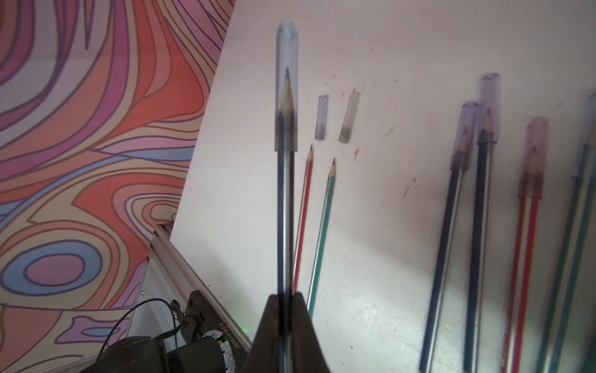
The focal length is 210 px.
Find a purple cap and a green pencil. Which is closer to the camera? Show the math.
Purple cap: pixel (489, 82), depth ≈ 15.5 cm
Green pencil: pixel (332, 171), depth ≈ 22.0 cm
Compare the depths: 15.5 < 22.0
Closer to the camera: purple cap
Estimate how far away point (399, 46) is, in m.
0.20
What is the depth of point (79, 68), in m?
0.34
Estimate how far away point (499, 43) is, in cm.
15.5
